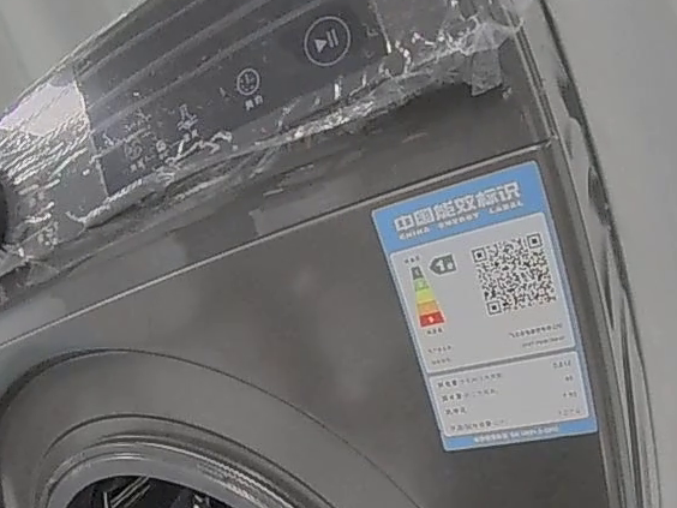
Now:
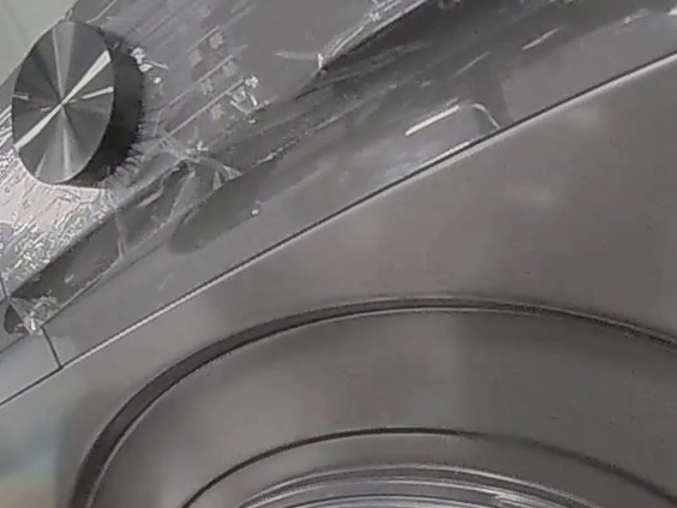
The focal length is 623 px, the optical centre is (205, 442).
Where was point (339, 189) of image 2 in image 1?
[103, 288]
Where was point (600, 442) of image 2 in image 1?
[248, 439]
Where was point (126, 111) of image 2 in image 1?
out of view
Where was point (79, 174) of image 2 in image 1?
out of view
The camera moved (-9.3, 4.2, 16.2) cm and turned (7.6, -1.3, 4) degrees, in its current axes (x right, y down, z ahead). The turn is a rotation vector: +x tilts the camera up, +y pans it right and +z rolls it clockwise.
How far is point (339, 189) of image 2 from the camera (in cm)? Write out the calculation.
Same point in image 1: (103, 288)
Lens distortion: too large to triangulate
Depth by eye: about 18.0 cm
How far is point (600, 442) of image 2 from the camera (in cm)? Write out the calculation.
Same point in image 1: (248, 439)
Lens distortion: too large to triangulate
Depth by eye: about 17.9 cm
